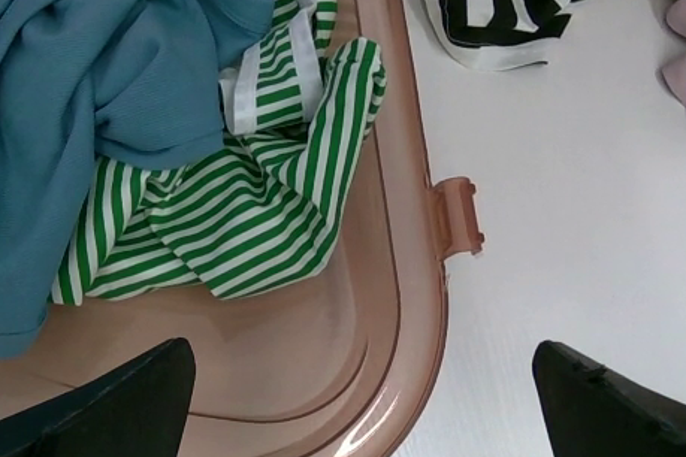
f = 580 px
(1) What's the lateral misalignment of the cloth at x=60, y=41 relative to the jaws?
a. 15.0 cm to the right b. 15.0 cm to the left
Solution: b
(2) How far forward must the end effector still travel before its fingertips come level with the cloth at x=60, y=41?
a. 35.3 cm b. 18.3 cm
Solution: b
